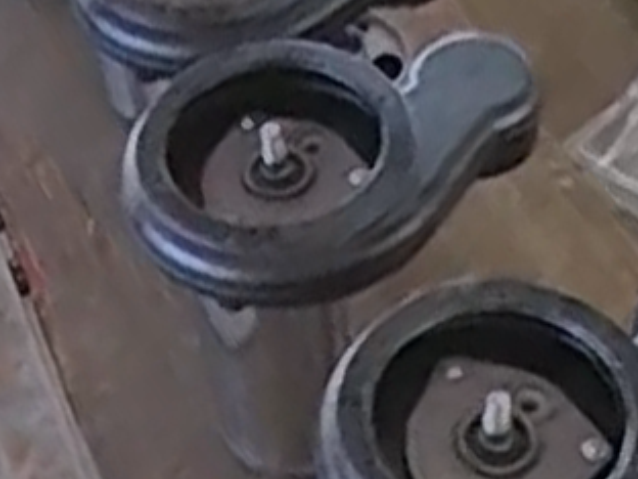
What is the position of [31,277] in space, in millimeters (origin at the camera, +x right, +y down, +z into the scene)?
(-154, 20, 828)

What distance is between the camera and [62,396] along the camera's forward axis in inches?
29.51

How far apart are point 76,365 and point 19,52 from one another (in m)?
0.232

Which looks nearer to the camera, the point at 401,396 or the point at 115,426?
the point at 401,396

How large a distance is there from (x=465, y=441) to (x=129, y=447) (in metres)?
0.254

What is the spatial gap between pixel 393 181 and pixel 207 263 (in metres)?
0.079

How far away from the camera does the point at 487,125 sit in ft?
2.017

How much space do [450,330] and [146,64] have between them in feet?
0.707

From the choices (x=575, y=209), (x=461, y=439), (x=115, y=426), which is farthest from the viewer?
(x=575, y=209)

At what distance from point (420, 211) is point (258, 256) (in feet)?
0.216

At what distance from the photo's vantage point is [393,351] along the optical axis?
549mm

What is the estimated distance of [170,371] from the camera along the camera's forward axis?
767 mm

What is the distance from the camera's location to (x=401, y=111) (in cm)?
61.5

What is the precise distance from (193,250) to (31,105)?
13.02 inches

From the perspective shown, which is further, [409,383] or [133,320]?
[133,320]

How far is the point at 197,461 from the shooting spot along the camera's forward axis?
0.735m

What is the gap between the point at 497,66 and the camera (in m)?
0.620

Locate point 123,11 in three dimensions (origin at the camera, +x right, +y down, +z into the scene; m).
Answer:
(-0.087, -0.102, 0.687)

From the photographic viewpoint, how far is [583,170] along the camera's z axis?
830 millimetres

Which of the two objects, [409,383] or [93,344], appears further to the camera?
[93,344]

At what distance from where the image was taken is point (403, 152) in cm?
60.1

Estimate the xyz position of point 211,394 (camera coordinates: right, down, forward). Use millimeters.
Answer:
(-52, 75, 753)

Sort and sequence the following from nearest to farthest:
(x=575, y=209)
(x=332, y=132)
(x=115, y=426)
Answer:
(x=332, y=132) < (x=115, y=426) < (x=575, y=209)
